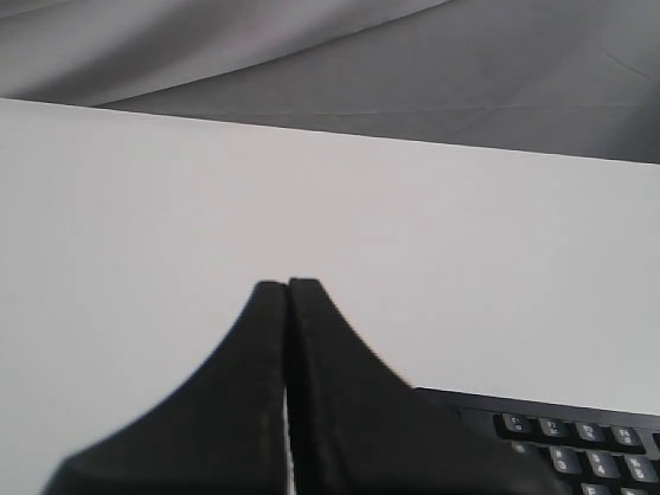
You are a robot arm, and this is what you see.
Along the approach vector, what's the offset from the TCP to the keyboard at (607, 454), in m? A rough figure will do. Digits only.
0.12
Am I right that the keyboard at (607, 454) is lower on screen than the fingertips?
yes
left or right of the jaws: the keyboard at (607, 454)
right
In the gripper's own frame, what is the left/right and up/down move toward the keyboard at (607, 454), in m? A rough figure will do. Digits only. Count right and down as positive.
[0.16, 0.15]
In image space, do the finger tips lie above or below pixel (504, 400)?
above
